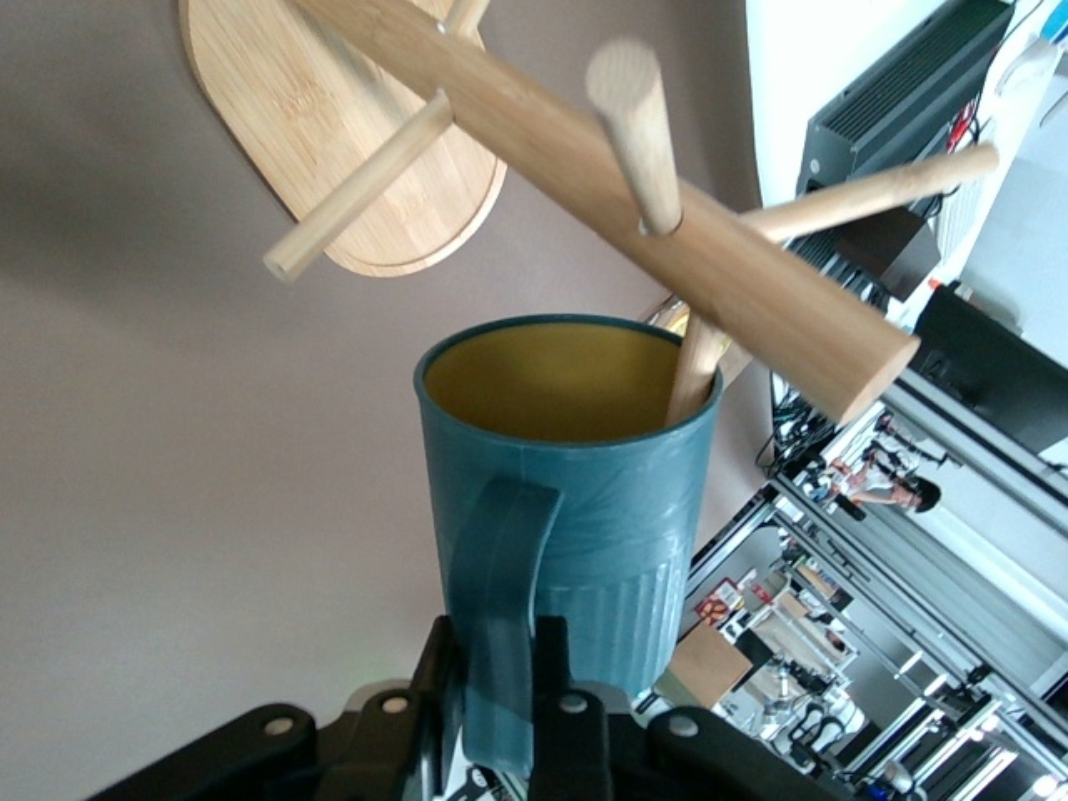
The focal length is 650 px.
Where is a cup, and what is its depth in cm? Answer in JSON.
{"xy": [564, 493], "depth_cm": 13.5}
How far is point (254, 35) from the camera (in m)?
0.272
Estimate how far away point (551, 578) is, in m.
0.146
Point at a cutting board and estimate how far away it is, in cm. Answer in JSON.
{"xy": [309, 107], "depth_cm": 30.7}
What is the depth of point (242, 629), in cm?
58.7
